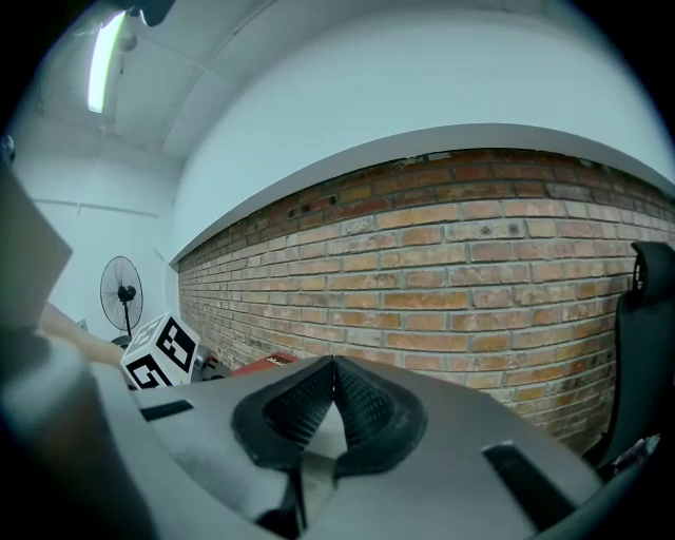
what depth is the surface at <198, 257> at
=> 44.4 in
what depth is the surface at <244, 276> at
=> 29.4 in
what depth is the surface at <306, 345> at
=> 21.8 in
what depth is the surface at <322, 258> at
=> 21.0 in
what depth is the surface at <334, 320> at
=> 19.8 in
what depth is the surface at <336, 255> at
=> 20.0 in
